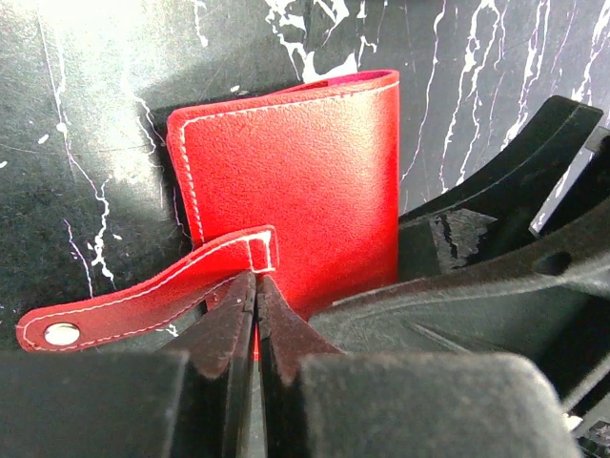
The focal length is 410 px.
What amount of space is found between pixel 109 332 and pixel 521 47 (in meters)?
0.254

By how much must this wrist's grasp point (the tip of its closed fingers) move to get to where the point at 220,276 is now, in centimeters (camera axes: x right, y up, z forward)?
(-1.0, 0.3, -1.2)

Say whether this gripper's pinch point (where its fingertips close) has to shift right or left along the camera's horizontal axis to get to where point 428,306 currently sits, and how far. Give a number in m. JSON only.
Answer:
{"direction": "right", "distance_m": 0.058}

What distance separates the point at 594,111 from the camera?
15.2 centimetres

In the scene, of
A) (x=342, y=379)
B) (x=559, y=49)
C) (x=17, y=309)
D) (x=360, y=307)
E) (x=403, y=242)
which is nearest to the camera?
(x=342, y=379)

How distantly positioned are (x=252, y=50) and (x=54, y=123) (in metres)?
0.064

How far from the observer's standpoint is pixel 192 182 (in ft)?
0.391

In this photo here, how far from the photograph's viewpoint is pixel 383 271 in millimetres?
165

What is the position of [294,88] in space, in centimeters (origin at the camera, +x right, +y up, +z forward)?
(-0.3, 4.6, 13.5)

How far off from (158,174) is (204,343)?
0.064 meters

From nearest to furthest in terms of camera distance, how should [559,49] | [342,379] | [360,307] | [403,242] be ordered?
[342,379], [360,307], [403,242], [559,49]

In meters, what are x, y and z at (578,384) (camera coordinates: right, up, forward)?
(0.078, -0.045, 0.126)

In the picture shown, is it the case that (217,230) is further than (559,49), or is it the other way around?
(559,49)

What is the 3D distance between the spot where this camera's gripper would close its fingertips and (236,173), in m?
0.044

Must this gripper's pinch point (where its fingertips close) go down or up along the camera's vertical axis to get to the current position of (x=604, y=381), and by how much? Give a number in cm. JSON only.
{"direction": "down", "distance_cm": 2.8}

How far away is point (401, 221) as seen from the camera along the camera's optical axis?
0.175 metres

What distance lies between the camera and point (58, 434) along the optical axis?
0.028 m

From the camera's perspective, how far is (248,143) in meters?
0.119

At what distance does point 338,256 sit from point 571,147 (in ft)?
0.298

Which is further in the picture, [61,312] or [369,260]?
[369,260]

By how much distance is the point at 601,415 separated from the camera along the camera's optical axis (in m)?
0.139

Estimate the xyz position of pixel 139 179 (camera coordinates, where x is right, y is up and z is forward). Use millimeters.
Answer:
(-50, 15, 121)

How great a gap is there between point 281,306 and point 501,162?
112mm

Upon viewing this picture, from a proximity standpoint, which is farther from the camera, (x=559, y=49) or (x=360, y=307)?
(x=559, y=49)

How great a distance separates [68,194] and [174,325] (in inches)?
2.53

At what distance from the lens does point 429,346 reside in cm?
14.1

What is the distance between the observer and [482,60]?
0.726ft
